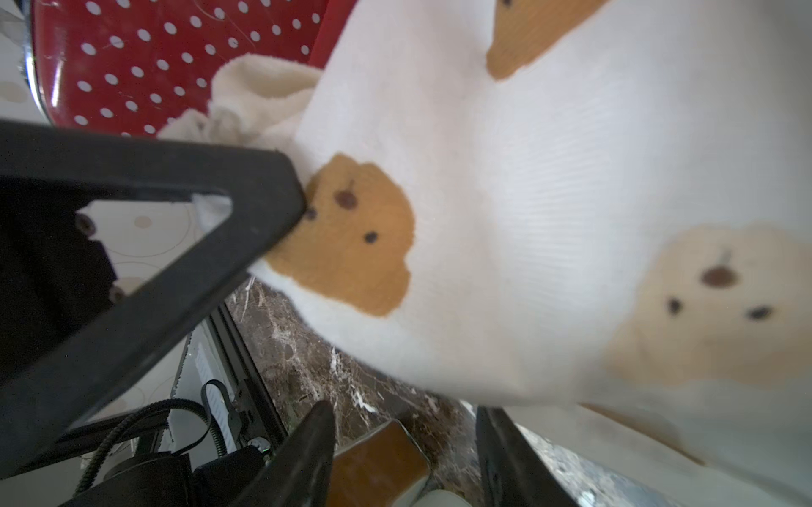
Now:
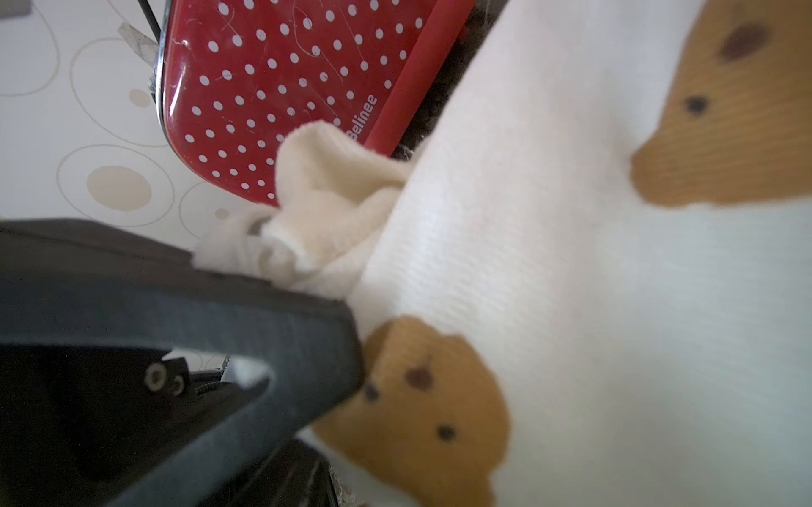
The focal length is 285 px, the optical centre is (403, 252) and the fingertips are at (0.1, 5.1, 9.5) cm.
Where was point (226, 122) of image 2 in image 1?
[125, 98]
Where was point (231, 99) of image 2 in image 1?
[127, 72]
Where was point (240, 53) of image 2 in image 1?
[129, 17]
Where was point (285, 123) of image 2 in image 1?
[196, 95]
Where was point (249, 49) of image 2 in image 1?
[139, 12]
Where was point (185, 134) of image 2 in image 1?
[75, 116]
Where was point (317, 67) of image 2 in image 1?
[224, 33]
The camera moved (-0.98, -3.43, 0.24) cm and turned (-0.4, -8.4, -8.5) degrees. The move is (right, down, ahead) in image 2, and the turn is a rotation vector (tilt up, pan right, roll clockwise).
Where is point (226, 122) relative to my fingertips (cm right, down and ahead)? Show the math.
In image 1: (125, 98)
Lens distortion: small
With the camera's turn undone = (125, 98) rotated by (0.4, 8.4, 8.5) degrees = (218, 80)
Disparity in y = 80 − 122 = -42 px
Pixels from centre = 80 − 252 = -172 px
Depth = (focal length × move down − pixels from centre × move ahead) / disparity = (285 × (-3.43) − (-172) × 0.24) / (-42) = (-977.55 − (-41.28)) / (-42) = -936.27 / (-42) = 22.3 cm
Right of the camera ≈ -13.9 cm
Down from the camera ≈ -9.5 cm
From the fingertips = (right, down, depth) − fingertips = (-13.9, -9.5, 22.3) − (0.1, 5.1, 9.5) = (-14.0, -14.6, 12.8) cm
Would the fingertips close on that exact spot? no
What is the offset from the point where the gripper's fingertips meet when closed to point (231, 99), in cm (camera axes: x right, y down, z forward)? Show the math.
In image 1: (127, 72)
Lens distortion: small
With the camera's turn undone = (127, 72) rotated by (0.4, 8.4, 8.5) degrees = (222, 57)
Disparity in y = 57 − 99 = -42 px
Pixels from centre = 57 − 252 = -195 px
Depth = (focal length × move down − pixels from centre × move ahead) / disparity = (285 × (-3.43) − (-195) × 0.24) / (-42) = (-977.55 − (-46.8)) / (-42) = -930.75 / (-42) = 22.2 cm
Right of the camera ≈ -13.5 cm
Down from the camera ≈ -11.1 cm
From the fingertips = (right, down, depth) − fingertips = (-13.5, -11.1, 22.2) − (0.1, 5.1, 9.5) = (-13.6, -16.2, 12.7) cm
Would the fingertips close on that exact spot? no
